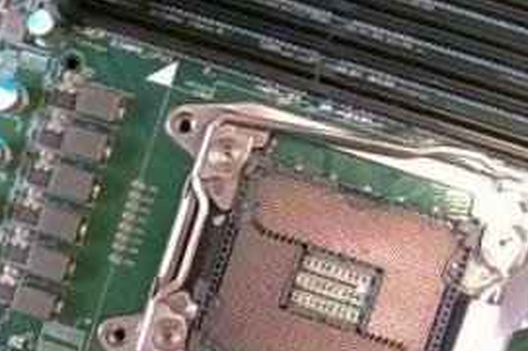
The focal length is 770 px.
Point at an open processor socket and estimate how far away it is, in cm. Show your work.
Position in the image: (326, 287)
Endpoints: (175, 229), (511, 335)
Apparent span = √((511 − 175)² + (335 − 229)²) = 352 px
Real span ≈ 8.4 cm
Depth = focal length × real span / apparent span = 770 × 8.4 / 352 = 18.4 cm
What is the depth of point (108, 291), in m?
0.20
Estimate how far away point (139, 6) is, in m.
0.19
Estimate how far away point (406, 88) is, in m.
0.19
